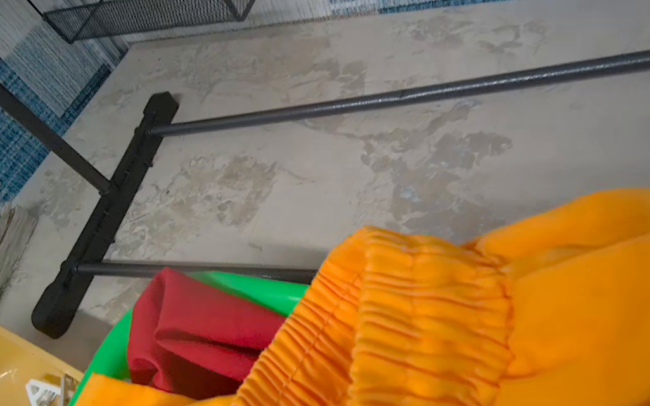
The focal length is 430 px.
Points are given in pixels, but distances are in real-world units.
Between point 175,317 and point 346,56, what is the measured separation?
378 mm

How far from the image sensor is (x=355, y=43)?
52.3 cm

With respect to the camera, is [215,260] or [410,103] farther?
[410,103]

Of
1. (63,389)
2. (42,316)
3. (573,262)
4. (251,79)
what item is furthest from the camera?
(251,79)

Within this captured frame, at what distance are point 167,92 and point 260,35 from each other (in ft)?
0.488

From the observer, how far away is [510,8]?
462 mm

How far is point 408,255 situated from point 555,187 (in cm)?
24.0

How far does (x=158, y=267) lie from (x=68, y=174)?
0.275 m

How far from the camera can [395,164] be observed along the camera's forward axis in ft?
1.292

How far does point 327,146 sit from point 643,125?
0.256 meters

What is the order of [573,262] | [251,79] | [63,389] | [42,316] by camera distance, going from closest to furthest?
[573,262] < [63,389] < [42,316] < [251,79]

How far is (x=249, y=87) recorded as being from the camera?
0.551 m

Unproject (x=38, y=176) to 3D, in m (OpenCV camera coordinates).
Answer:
(-0.421, -0.035, 0.613)

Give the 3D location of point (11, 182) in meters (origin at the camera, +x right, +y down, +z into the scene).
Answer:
(-0.501, -0.029, 0.664)

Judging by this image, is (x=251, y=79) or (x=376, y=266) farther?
(x=251, y=79)

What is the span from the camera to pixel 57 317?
40.2 cm

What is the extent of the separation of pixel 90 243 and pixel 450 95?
0.394m

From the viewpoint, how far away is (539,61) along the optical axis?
1.331ft

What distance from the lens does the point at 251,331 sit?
0.222 meters

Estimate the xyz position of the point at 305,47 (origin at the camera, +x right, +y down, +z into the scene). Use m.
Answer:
(-0.027, -0.180, 0.559)

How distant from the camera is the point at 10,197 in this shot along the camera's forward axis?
669 mm

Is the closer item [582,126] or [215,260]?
[582,126]

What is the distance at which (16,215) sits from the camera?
52.4cm
